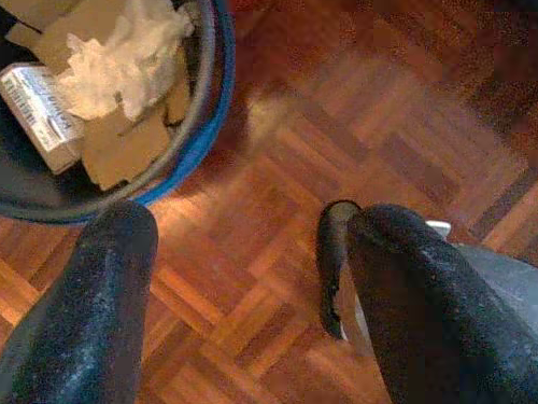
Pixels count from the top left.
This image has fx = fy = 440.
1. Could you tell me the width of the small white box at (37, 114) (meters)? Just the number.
0.051
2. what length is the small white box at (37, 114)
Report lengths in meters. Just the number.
0.120
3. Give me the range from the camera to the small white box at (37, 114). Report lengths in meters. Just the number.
0.463
